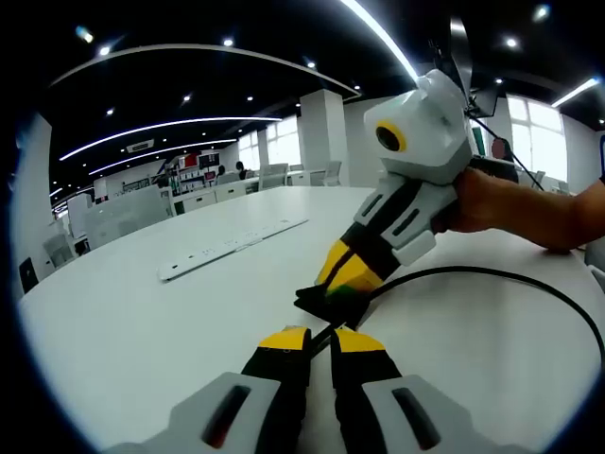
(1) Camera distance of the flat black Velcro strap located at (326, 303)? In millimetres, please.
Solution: 159 millimetres
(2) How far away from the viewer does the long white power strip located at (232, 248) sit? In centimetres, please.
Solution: 30.0 centimetres
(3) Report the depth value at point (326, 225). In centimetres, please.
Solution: 36.9 centimetres
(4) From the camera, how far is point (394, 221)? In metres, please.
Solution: 0.142 metres
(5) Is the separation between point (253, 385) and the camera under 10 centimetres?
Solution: Yes
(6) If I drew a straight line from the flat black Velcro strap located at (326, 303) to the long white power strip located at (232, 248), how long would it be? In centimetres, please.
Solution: 20.4 centimetres
